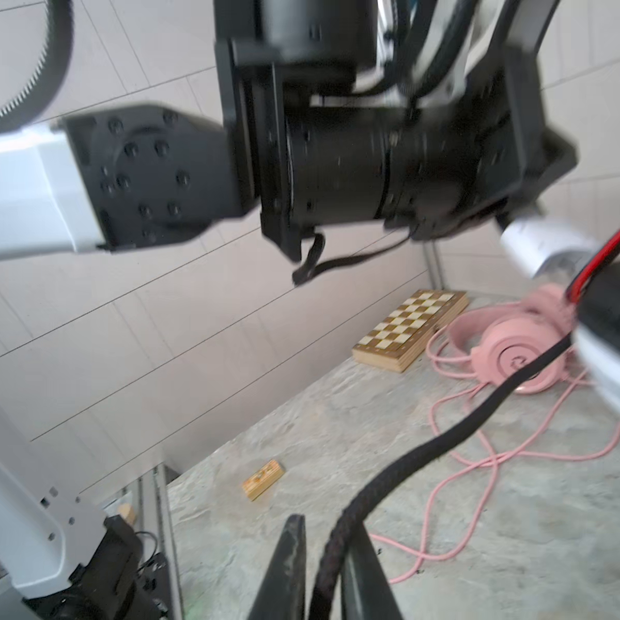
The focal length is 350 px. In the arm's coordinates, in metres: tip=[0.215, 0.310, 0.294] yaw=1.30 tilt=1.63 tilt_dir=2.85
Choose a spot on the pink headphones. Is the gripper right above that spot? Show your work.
Pink headphones: at (520, 328)
Where the gripper would land: below the picture
Offset right in the picture: about 0.215 m
Offset up in the picture: about 0.345 m
Picture right, in the arm's axes = (cos(yaw), sin(yaw)) = (cos(1.30), sin(1.30)) = (0.267, 0.964)
Picture up, in the arm's axes = (-sin(yaw), cos(yaw)) = (-0.964, 0.267)
Move = offset right * picture right + offset up * picture up = 0.215 * (0.267, 0.964) + 0.345 * (-0.964, 0.267) = (-0.275, 0.299) m
New position = tip + move = (0.215, 0.310) + (-0.275, 0.299) = (-0.060, 0.609) m
Length of the move = sqrt((-0.275)^2 + 0.299^2) = 0.406 m
Lined up (within 0.02 m)? 0.406 >= 0.02, so no
